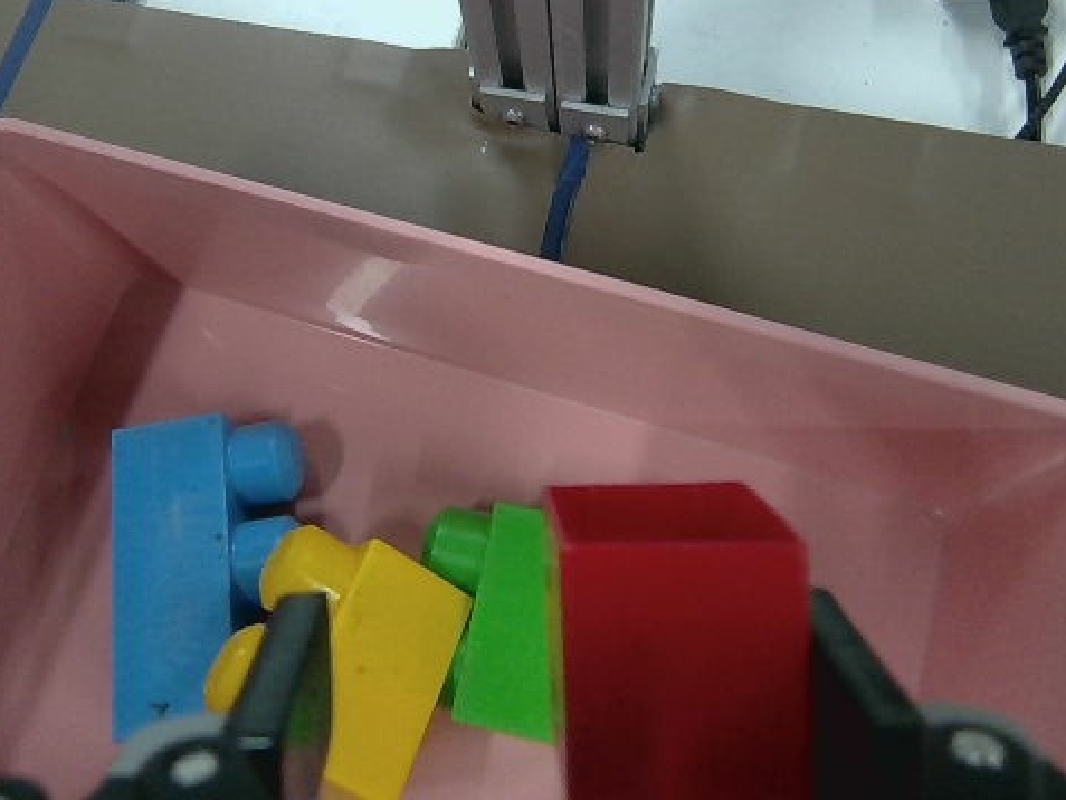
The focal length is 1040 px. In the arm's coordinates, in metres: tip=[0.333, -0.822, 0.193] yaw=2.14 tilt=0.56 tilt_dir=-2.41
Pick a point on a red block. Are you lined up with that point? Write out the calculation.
Red block: pixel (676, 611)
Where the gripper would land: (550, 637)
Gap right in the image ≈ 0.019 m
Gap up in the image ≈ 0.001 m
Image right, in the arm's axes = (cos(yaw), sin(yaw)) = (cos(2.14), sin(2.14)) = (-0.539, 0.842)
Image up, in the arm's axes = (-sin(yaw), cos(yaw)) = (-0.842, -0.539)
Move = gap right × image right + gap up × image up = 0.019 × (-0.539, 0.842) + 0.001 × (-0.842, -0.539) = (-0.011, 0.015) m
Goal = tip + move = (0.333, -0.822) + (-0.011, 0.015) = (0.322, -0.807) m
Length of the move = √((-0.011)² + 0.015²) = 0.019 m
Lined up (within 0.02 m)? 0.019 < 0.02, so yes
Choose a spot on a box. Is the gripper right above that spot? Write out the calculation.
Box: pixel (45, 253)
Where the gripper would land: (550, 637)
Gap right in the image ≈ -0.170 m
Gap up in the image ≈ 0.139 m
Image right, in the arm's axes = (cos(yaw), sin(yaw)) = (cos(2.14), sin(2.14)) = (-0.539, 0.842)
Image up, in the arm's axes = (-sin(yaw), cos(yaw)) = (-0.842, -0.539)
Move = gap right × image right + gap up × image up = -0.170 × (-0.539, 0.842) + 0.139 × (-0.842, -0.539) = (-0.025, -0.218) m
Goal = tip + move = (0.333, -0.822) + (-0.025, -0.218) = (0.308, -1.040) m
Length of the move = √((-0.025)² + (-0.218)²) = 0.219 m
Lined up (within 0.02 m)? 0.219 ≥ 0.02, so no
